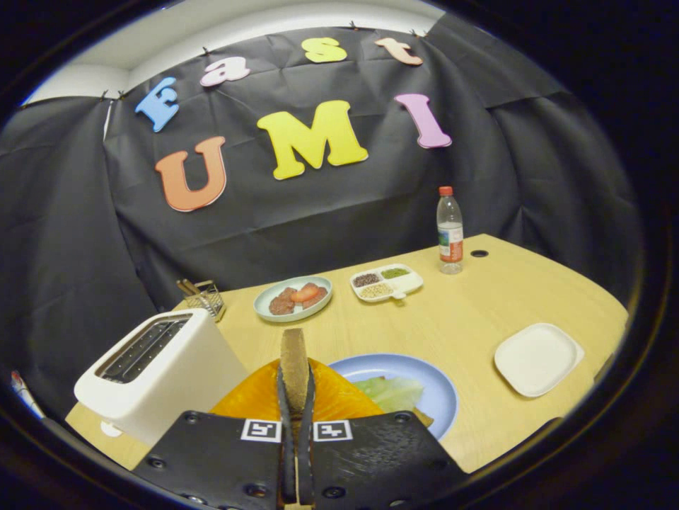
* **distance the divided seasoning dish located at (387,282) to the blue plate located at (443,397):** 368 millimeters
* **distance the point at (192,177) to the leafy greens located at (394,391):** 971 millimeters
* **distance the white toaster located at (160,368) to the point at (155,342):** 58 millimeters
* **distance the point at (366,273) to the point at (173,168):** 881 millimeters
